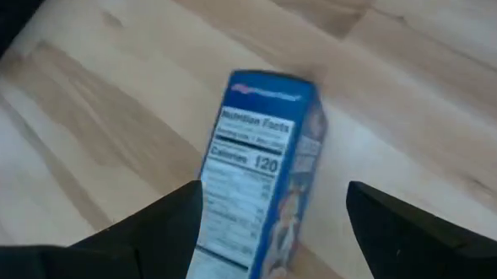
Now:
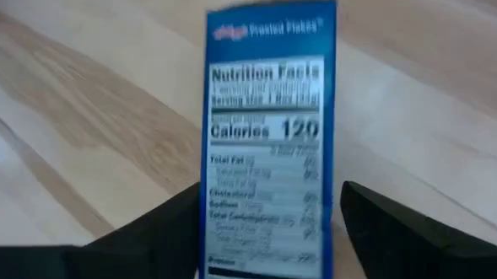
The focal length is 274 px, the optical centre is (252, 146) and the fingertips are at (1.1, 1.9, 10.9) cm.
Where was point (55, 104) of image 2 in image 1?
[85, 127]
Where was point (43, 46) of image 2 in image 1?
[81, 75]
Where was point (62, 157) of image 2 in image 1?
[86, 171]
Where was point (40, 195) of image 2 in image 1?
[59, 198]
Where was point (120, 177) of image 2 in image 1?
[134, 193]
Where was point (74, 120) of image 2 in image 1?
[100, 141]
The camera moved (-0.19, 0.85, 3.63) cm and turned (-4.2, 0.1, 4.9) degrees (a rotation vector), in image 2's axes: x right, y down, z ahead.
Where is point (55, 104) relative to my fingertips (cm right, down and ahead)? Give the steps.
Same point in image 1: (85, 127)
Lens distortion: small
Without the rotation = (85, 127) rotated by (4.2, -0.1, -4.9) degrees = (81, 121)
Parallax in x = 81 - 55 = 26 px
Pixels from centre = 81 - 252 = -171 px
Depth = (focal length * move right - pixels from centre * move ahead) / parallax = (274 * (-0.19) - (-171) * 3.63) / 26 = (-52.06 - (-620.73)) / 26 = 568.67 / 26 = 21.9 cm
Right of the camera ≈ -16.0 cm
Down from the camera ≈ -3.4 cm
Offset = (right, down, depth) - fingertips = (-16.0, -3.4, 21.9) - (1.1, 1.9, 10.9) = (-17.1, -5.3, 11.0) cm
Between the fingers? no
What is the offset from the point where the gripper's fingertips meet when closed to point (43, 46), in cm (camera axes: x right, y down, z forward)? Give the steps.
Same point in image 1: (81, 75)
Lens distortion: small
Without the rotation = (81, 75) rotated by (4.2, -0.1, -4.9) degrees = (70, 68)
Parallax in x = 70 - 43 = 27 px
Pixels from centre = 70 - 252 = -182 px
Depth = (focal length * move right - pixels from centre * move ahead) / parallax = (274 * (-0.19) - (-182) * 3.63) / 27 = (-52.06 - (-660.66)) / 27 = 608.6 / 27 = 22.5 cm
Right of the camera ≈ -17.4 cm
Down from the camera ≈ -8.4 cm
Offset = (right, down, depth) - fingertips = (-17.4, -8.4, 22.5) - (1.1, 1.9, 10.9) = (-18.5, -10.3, 11.6) cm
Between the fingers? no
